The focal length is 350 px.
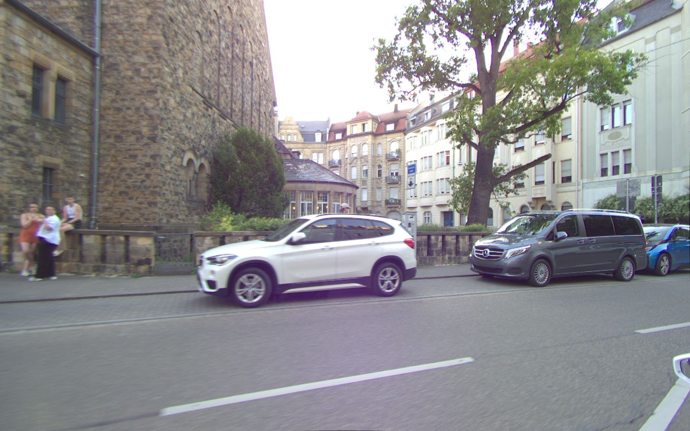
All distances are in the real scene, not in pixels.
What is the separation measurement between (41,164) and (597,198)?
3394 centimetres

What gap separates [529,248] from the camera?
27.8 feet

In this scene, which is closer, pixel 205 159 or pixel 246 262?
pixel 246 262

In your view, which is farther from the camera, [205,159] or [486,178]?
[486,178]

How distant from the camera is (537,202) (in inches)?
1340

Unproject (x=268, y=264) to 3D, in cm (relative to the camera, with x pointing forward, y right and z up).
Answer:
(621, -139, -79)

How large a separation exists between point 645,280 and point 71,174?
17.2 meters

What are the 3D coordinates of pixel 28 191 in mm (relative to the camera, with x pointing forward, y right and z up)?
(10013, -9034, 713)

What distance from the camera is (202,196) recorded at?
52.0ft

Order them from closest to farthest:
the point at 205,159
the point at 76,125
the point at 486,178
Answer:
the point at 76,125 → the point at 205,159 → the point at 486,178

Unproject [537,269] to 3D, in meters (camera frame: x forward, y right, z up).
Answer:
(8.56, 4.60, -1.19)

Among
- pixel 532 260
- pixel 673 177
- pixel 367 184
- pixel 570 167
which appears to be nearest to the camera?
pixel 532 260

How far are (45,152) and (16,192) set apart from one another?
1473mm

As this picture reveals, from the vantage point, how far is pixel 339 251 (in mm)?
6667

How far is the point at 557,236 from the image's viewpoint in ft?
28.8

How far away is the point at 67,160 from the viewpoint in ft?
37.1

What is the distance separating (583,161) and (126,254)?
33.6 meters

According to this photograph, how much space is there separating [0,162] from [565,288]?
14358mm

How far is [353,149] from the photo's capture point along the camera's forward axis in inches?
2391

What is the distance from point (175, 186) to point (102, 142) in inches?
104

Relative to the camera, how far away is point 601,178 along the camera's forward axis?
28557 mm

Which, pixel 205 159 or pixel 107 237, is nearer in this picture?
pixel 107 237

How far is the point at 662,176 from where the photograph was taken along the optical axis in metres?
24.8
